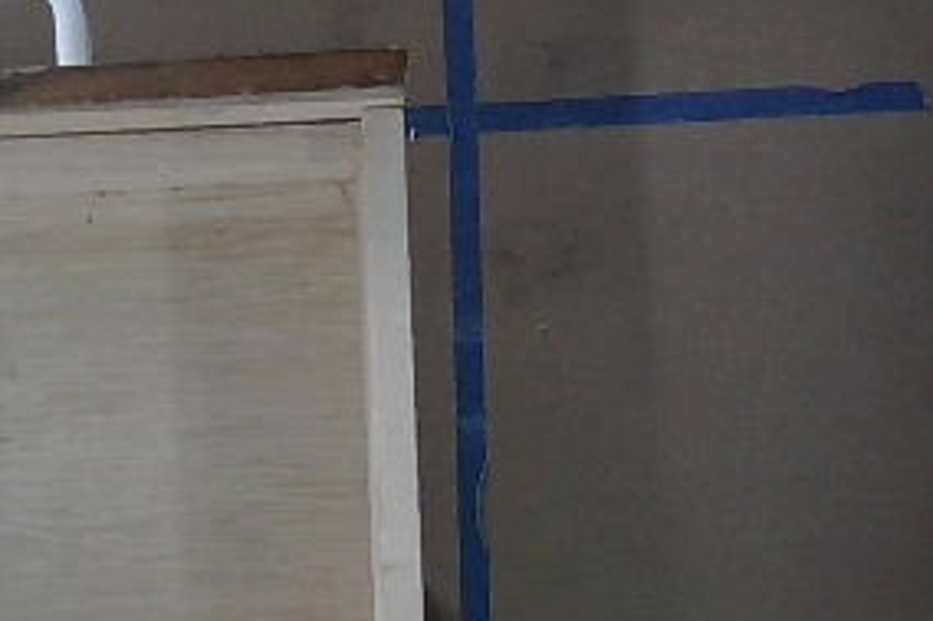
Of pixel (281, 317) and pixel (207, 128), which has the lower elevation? Pixel (281, 317).
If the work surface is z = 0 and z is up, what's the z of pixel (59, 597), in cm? 12.5 centimeters.
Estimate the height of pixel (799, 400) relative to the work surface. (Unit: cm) 0.0 centimeters.
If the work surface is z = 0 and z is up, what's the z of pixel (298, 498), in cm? 12.1 centimeters.
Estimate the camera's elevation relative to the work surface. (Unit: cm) 52.3 centimeters.
